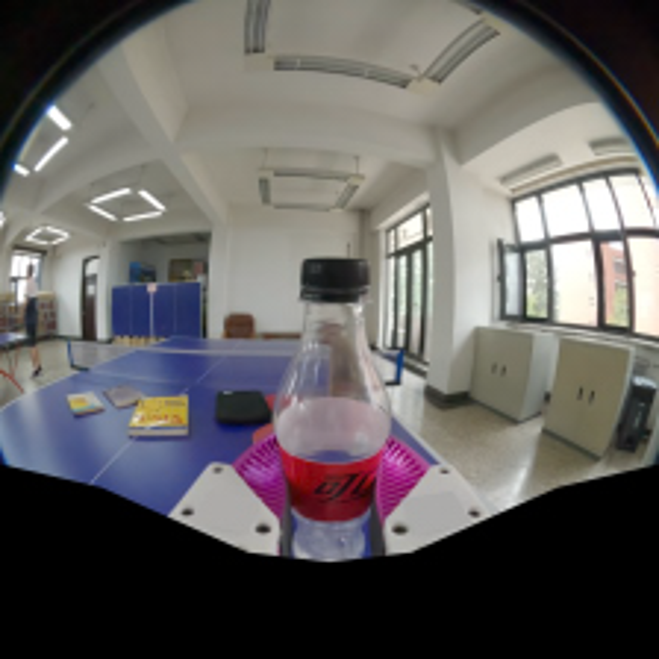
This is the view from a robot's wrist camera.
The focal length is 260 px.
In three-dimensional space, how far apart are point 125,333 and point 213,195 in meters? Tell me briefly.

Roughly 4.44 m.

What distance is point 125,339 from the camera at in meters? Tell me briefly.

5.31 m or so.

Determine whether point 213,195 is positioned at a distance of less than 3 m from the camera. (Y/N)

N.

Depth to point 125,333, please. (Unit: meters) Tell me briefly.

I'd say 5.31 m.

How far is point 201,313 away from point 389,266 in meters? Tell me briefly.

approx 4.66 m

